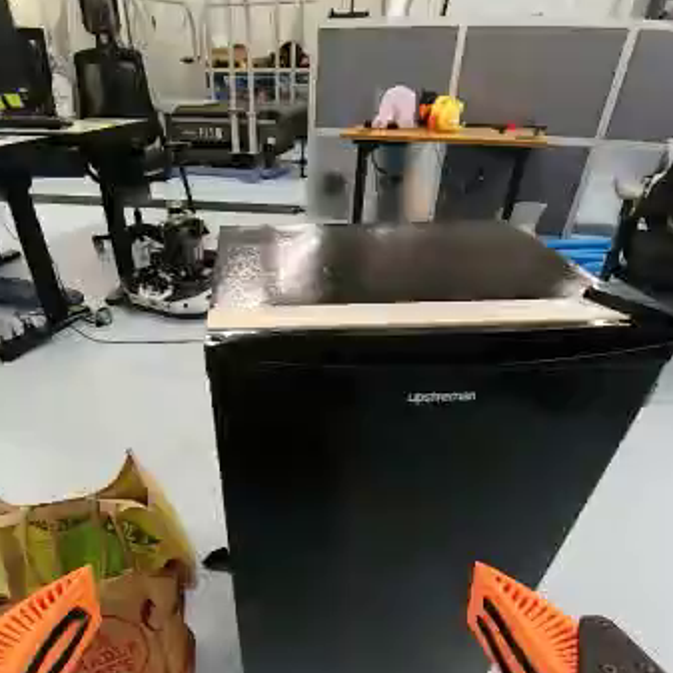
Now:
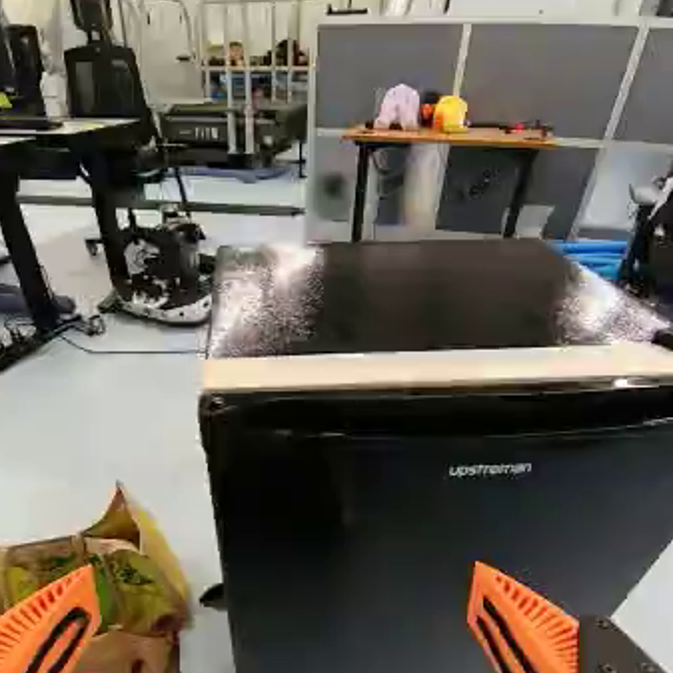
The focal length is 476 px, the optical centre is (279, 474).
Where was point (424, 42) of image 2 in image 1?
[421, 44]
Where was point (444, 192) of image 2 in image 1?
[440, 190]
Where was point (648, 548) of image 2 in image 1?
[587, 477]
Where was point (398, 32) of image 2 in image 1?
[396, 35]
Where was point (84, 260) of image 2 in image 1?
[92, 256]
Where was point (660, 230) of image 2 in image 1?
[642, 224]
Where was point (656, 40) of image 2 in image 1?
[644, 42]
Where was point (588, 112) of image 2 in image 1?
[579, 112]
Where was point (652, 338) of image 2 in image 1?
[584, 295]
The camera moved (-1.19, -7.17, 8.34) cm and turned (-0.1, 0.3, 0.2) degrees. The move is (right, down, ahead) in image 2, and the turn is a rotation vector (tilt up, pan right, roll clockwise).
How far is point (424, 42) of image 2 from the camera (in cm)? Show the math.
Same point in image 1: (421, 44)
Lens distortion: too large to triangulate
Depth ≈ 245.4 cm
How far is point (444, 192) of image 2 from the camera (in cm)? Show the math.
Same point in image 1: (440, 190)
Lens distortion: small
Corrected for the turn = (440, 190) rotated by (0.1, -0.3, -0.2) degrees = (436, 189)
Parallax in x = 436 − 444 = -8 px, too small to triangulate
Depth ≈ 292.4 cm
